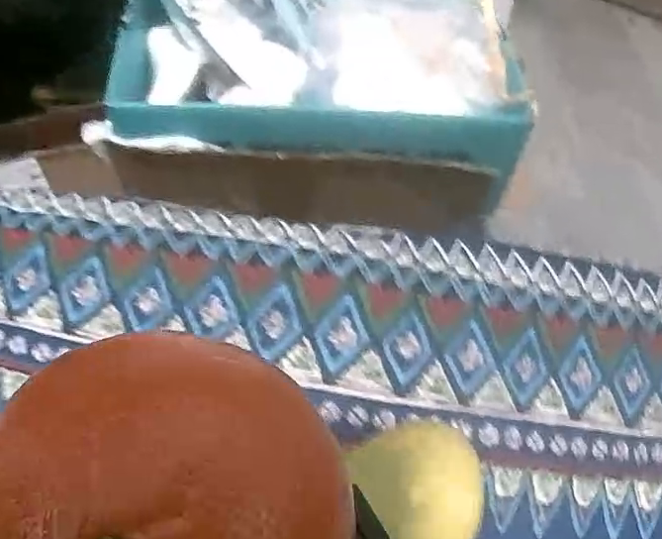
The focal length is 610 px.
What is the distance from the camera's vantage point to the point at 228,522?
0.073 meters

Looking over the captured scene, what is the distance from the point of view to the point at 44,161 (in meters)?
0.675

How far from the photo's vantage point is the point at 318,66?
0.507 meters

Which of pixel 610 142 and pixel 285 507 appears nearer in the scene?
pixel 285 507

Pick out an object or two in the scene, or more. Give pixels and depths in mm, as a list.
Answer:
- bigger orange (159, 527): 70 mm

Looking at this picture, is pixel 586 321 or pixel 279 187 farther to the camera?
pixel 279 187

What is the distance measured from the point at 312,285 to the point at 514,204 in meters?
0.702

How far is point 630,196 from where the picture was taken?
3.270 ft

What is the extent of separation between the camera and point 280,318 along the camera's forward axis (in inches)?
12.85

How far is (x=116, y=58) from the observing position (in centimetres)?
47.1

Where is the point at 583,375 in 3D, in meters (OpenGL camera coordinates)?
(0.151, -0.055, -0.334)

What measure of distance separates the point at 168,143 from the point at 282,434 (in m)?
0.423

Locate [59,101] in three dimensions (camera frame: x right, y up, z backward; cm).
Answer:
(-37.8, 25.4, -80.4)

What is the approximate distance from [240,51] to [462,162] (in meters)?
0.209

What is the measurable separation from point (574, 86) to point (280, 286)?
3.523 ft

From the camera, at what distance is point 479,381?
1.076ft

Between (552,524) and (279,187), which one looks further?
(279,187)

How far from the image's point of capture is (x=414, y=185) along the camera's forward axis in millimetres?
529
